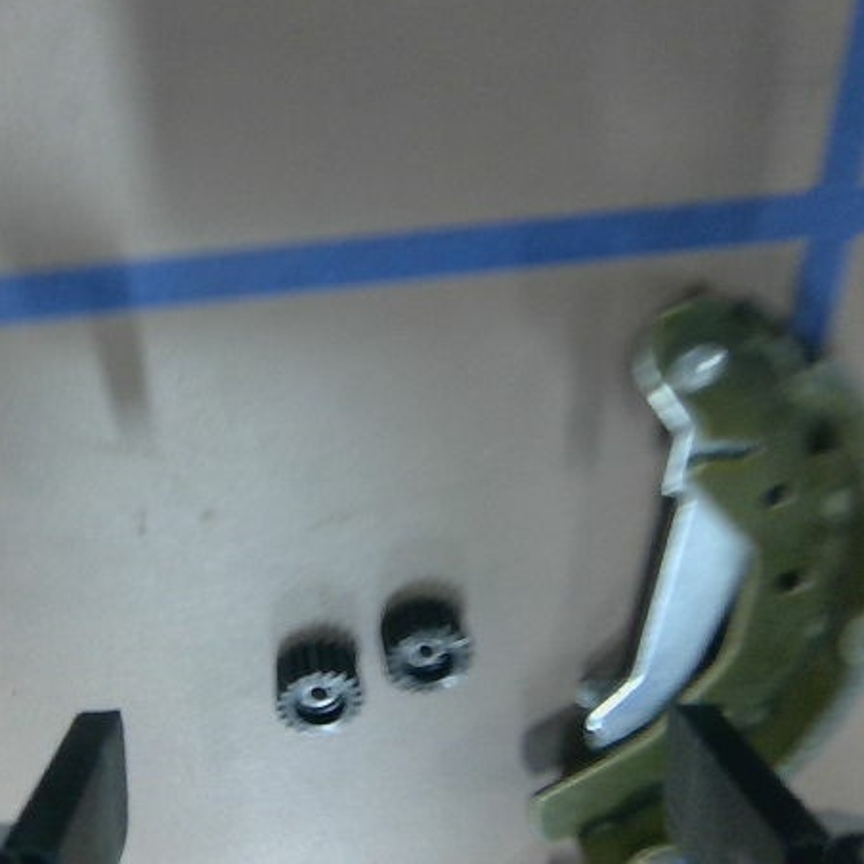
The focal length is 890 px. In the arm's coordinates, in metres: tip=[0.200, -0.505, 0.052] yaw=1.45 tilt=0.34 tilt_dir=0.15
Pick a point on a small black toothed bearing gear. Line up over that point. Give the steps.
Small black toothed bearing gear: at (318, 671)
Going straight down, the gripper lands at: (352, 561)
Offset right in the image ≈ -0.009 m
Offset up in the image ≈ -0.027 m
Image right, in the arm's axes = (cos(yaw), sin(yaw)) = (cos(1.45), sin(1.45)) = (0.121, 0.993)
Image up, in the arm's axes = (-sin(yaw), cos(yaw)) = (-0.993, 0.121)
Move = offset right * image right + offset up * image up = -0.009 * (0.121, 0.993) + (-0.027) * (-0.993, 0.121) = (0.026, -0.012) m
New position = tip + move = (0.200, -0.505) + (0.026, -0.012) = (0.226, -0.517) m
Distance to move = sqrt(0.026^2 + (-0.012)^2) = 0.029 m
Lined up already (within 0.02 m)? 0.029 >= 0.02, so no
